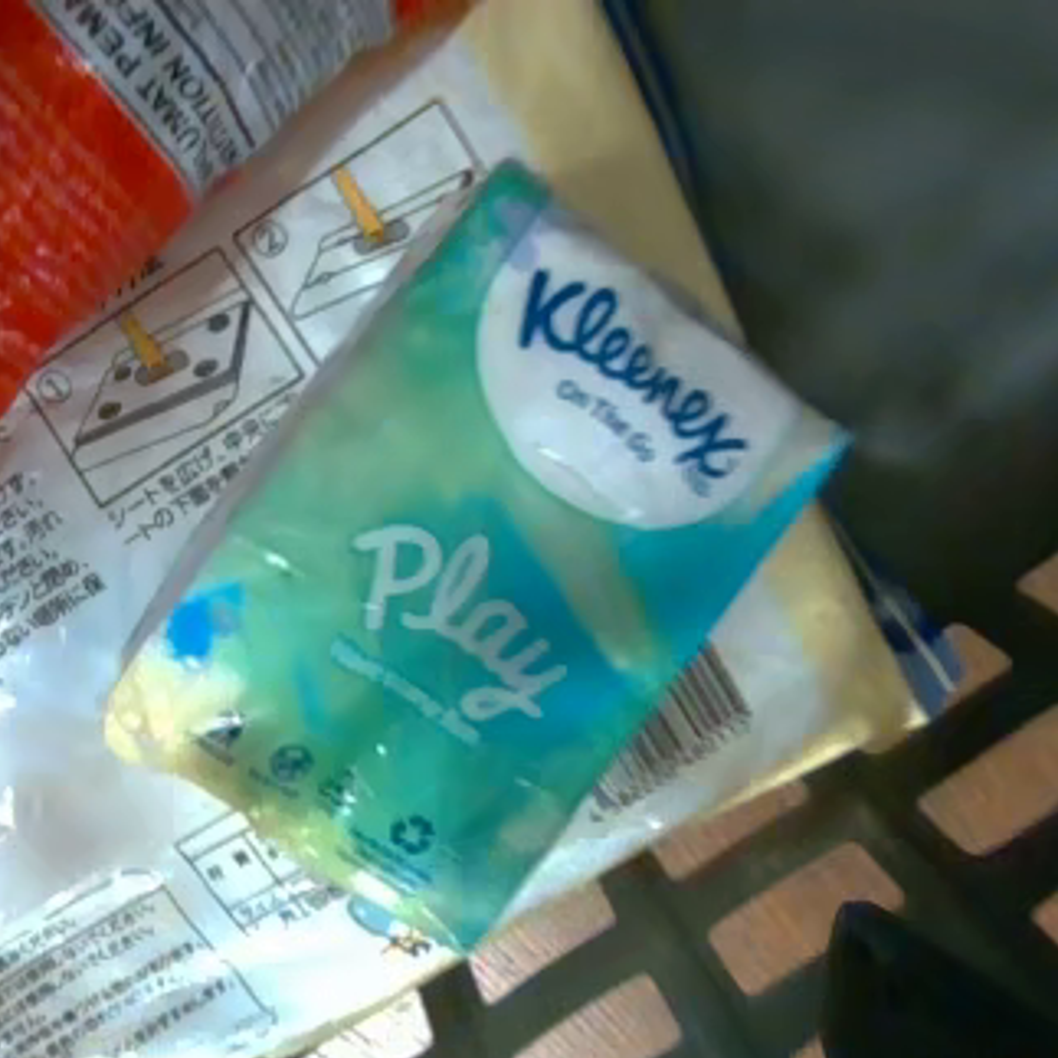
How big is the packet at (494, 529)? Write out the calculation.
True size ≈ 7.3 cm
Edge pixels: (270, 831), (669, 296)
Size in pixels = √((669 - 270)² + (831 - 296)²) = 667 px
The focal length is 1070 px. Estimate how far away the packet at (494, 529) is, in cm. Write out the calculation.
Depth = focal length · true size / size in pixels = 1070 · 7.3 / 667 = 11.7 cm
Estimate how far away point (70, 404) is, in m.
0.13
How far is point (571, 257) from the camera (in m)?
0.11
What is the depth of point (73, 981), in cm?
14.8
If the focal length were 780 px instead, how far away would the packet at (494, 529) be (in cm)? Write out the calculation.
Depth = focal length · true size / size in pixels = 780 · 7.3 / 667 = 8.5 cm
